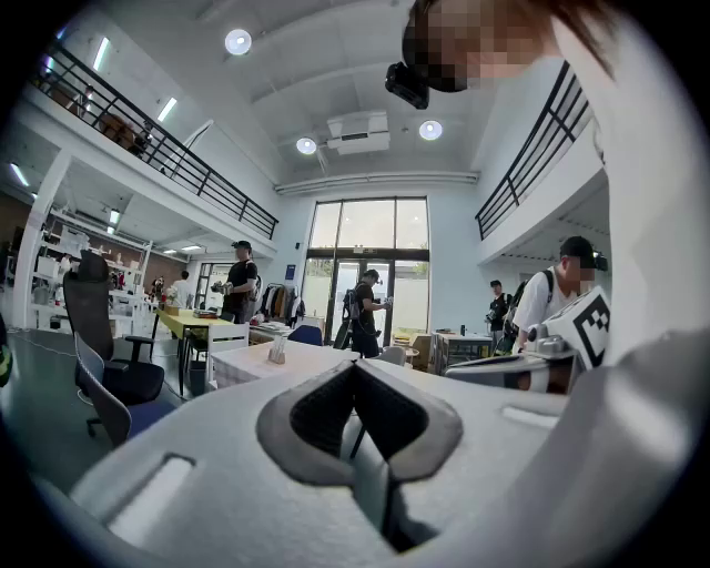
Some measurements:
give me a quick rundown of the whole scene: It's a fisheye view of a bright, high-ceilinged room with railed upper levels on both sides and tall glass doors at the back. Several people in caps or head-mounted gear stand around tables, with office chairs, shelves and a rack of clothes on the left side. A pale device with dark jaws fills the foreground, and someone with a blurred face leans in at the top right.
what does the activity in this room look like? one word Recording
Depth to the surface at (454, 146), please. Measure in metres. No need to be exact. 3.6 metres
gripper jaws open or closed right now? Closed, or nearly so
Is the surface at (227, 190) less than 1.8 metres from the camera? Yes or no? no
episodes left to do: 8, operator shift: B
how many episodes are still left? There are 8 episodes left to do.
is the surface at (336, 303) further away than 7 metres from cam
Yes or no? no
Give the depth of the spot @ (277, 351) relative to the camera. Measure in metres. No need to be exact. 0.9 metres
